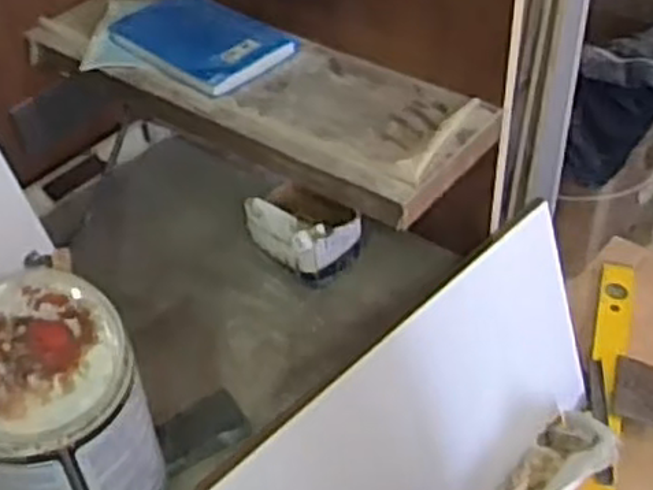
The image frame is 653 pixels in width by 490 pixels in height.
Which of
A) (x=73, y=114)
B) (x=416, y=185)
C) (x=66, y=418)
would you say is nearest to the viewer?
(x=66, y=418)

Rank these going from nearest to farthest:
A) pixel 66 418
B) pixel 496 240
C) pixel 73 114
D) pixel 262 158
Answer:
pixel 66 418 < pixel 262 158 < pixel 496 240 < pixel 73 114

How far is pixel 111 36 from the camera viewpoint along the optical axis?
3.695ft

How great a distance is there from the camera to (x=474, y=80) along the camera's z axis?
1.001m

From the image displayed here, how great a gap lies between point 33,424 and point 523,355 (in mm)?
679

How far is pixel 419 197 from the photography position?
2.956ft

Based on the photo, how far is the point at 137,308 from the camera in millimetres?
1155

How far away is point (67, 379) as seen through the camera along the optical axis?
79.5cm

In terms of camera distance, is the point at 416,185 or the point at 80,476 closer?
the point at 80,476

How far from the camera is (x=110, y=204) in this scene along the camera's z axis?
127.2cm

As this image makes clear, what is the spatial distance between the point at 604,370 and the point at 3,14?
39.42 inches

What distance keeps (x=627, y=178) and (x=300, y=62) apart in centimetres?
113.0

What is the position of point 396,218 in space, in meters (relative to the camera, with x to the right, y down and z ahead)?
(0.071, -0.028, 0.901)

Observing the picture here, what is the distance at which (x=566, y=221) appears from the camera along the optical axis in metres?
2.107

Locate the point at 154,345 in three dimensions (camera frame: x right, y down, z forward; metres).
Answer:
(-0.217, 0.126, 1.112)

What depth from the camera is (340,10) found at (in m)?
1.087

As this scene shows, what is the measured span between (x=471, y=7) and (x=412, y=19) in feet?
0.302

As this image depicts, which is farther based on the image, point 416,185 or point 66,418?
point 416,185

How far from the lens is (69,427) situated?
766mm

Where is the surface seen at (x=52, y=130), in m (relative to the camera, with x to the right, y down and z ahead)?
(-0.396, -0.166, 1.259)

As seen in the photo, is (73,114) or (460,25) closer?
(460,25)

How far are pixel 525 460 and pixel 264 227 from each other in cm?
46.8

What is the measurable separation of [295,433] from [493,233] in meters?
0.368
